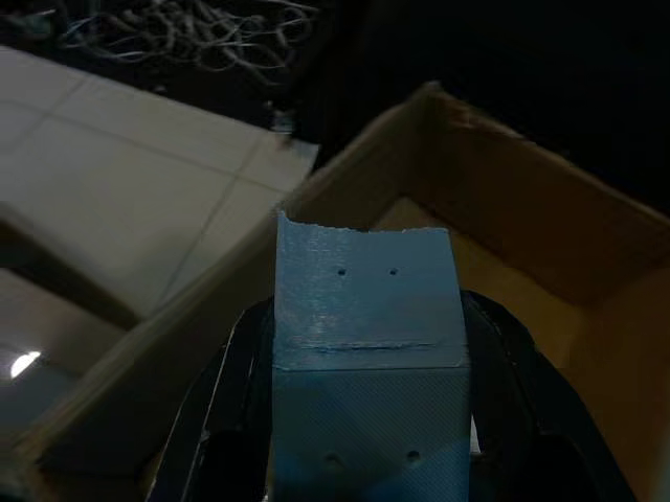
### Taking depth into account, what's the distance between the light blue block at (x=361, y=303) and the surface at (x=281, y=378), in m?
I get 0.024 m.

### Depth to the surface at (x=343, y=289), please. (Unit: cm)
9.5 cm or so.

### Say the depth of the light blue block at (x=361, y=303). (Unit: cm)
Close to 9.3 cm.

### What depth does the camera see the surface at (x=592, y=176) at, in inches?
Somewhere near 16.4 in.

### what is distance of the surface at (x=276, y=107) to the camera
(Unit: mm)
The surface at (x=276, y=107) sits about 1123 mm away.

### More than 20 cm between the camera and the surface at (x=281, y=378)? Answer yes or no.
no

